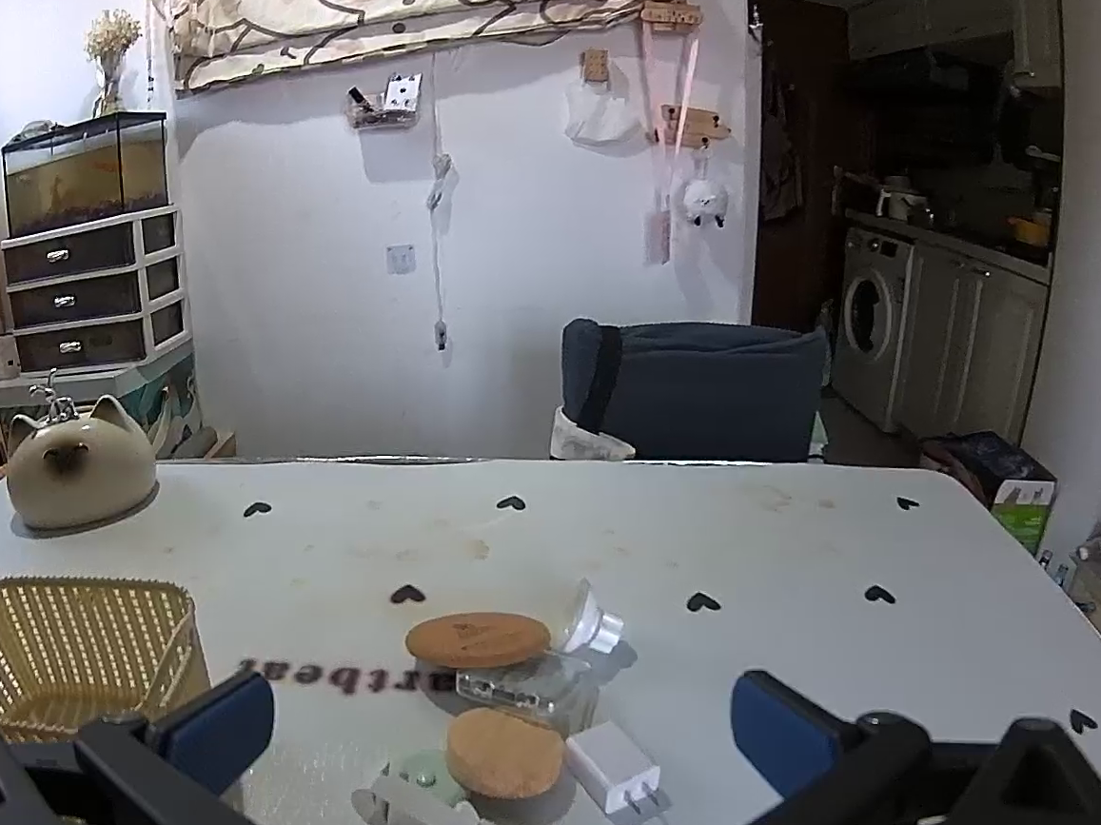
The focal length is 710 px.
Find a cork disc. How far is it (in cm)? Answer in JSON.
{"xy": [505, 753], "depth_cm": 38.9}
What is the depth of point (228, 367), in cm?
142.9
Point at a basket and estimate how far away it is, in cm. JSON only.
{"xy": [56, 658], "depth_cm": 42.7}
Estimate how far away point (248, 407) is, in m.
1.465
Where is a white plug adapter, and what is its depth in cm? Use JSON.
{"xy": [619, 772], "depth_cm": 36.8}
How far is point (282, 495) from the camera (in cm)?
72.1
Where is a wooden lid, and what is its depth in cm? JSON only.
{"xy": [480, 638], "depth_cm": 46.8}
